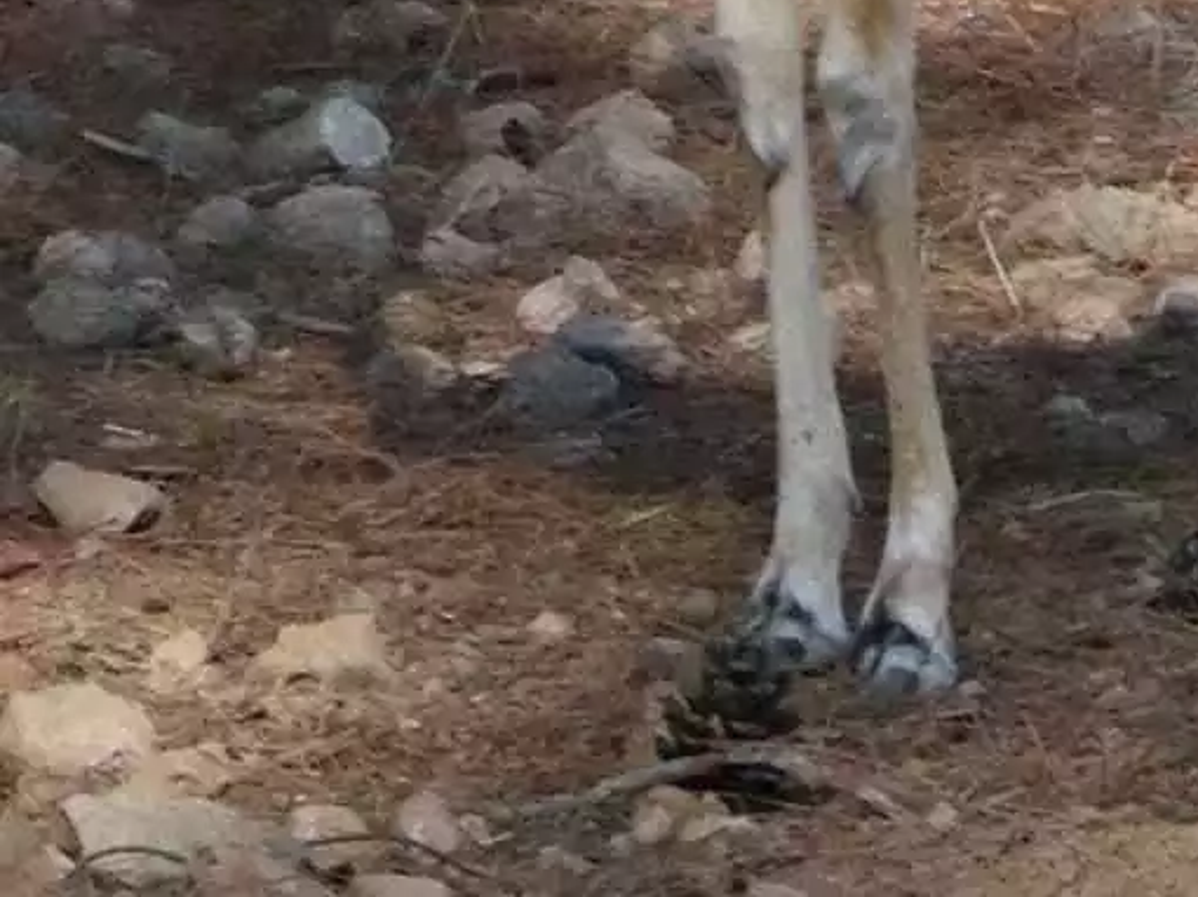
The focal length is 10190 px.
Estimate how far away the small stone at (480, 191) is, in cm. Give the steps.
Opposite edges: (442, 195), (531, 195)
True size ≈ 9.6 cm
Apparent size = 531 − 442 = 89 px
Depth = focal length × true size ÷ apparent size = 10190 × 9.6 ÷ 89 = 1099.1 cm
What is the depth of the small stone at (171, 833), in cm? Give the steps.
Opposite edges: (72, 833), (261, 833)
True size ≈ 15.0 cm
Apparent size = 261 − 72 = 189 px
Depth = focal length × true size ÷ apparent size = 10190 × 15.0 ÷ 189 = 808.7 cm
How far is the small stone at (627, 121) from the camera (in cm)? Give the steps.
Opposite edges: (569, 120), (675, 139)
True size ≈ 11.9 cm
Apparent size = √((675 − 569)² + (139 − 120)²) = 108 px
Depth = focal length × true size ÷ apparent size = 10190 × 11.9 ÷ 108 = 1122.8 cm
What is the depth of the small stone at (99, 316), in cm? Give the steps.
Opposite edges: (26, 308), (169, 306)
True size ≈ 14.5 cm
Apparent size = √((169 − 26)² + (308 − 306)²) = 143 px
Depth = focal length × true size ÷ apparent size = 10190 × 14.5 ÷ 143 = 1033.3 cm
